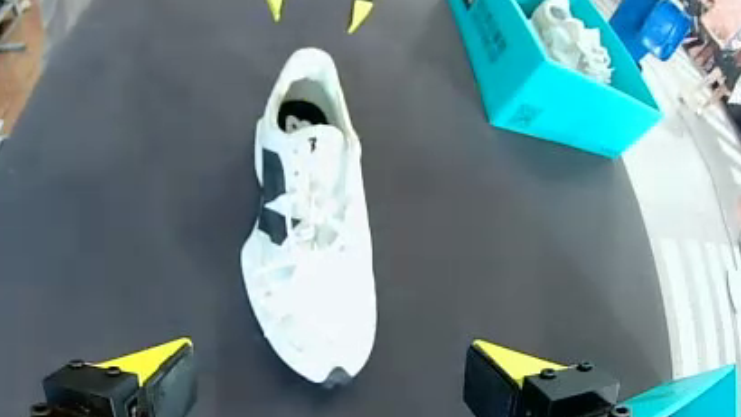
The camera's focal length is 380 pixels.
**Question:** For my lab report, what is the width of the shoe, in cm? Just the number.
**Answer:** 9.2

